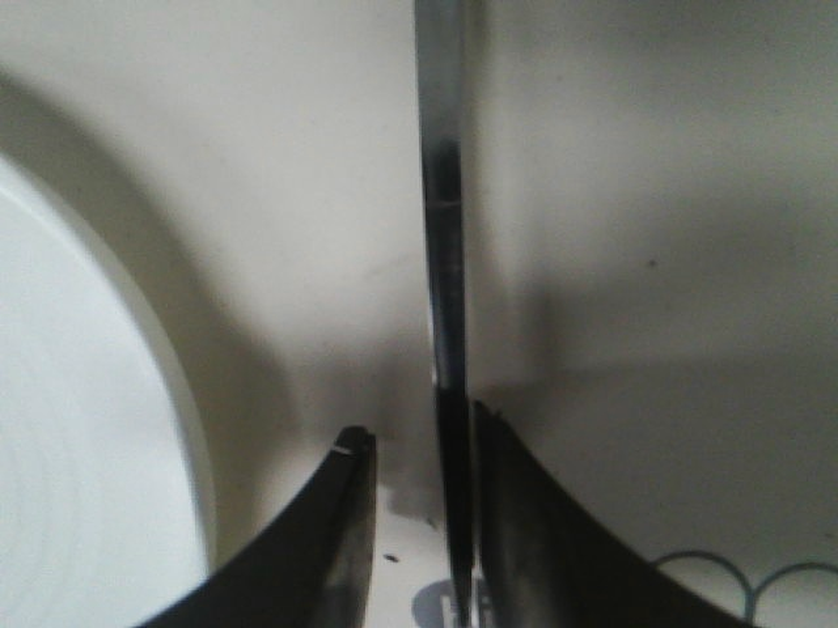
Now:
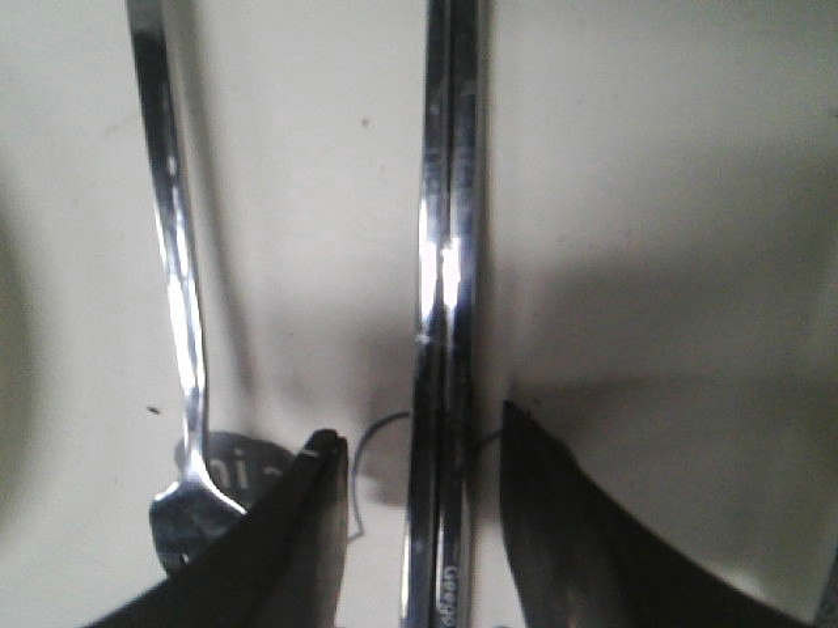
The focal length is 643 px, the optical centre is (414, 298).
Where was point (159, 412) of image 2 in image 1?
[397, 560]
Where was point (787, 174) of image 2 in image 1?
out of view
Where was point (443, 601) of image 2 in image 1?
out of view
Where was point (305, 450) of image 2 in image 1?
on the gripper
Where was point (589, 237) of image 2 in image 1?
out of view
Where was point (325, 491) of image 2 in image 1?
on the gripper
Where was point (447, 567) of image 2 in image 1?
out of view
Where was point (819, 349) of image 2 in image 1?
out of view
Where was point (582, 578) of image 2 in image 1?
on the gripper
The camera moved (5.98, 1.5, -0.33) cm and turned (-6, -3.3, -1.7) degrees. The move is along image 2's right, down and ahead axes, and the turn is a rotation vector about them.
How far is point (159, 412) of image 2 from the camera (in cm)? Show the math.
Match in image 1: (397, 560)
Lens distortion: small
Corrected for the turn = (397, 560) rotated by (6, 3.3, 1.7) degrees = (428, 484)
Parallax in x = 428 - 159 = 269 px
Pixels from centre = 428 - 414 = 14 px
Depth = (focal length * move right - pixels from centre * move ahead) / parallax = (643 * 5.98 - 14 * (-0.33)) / 269 = (3845.14 - (-4.62)) / 269 = 3849.76 / 269 = 14.3 cm
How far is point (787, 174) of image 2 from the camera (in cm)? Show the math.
Match in image 1: out of view, so can't triangulate
Depth by eye: about 10.3 cm
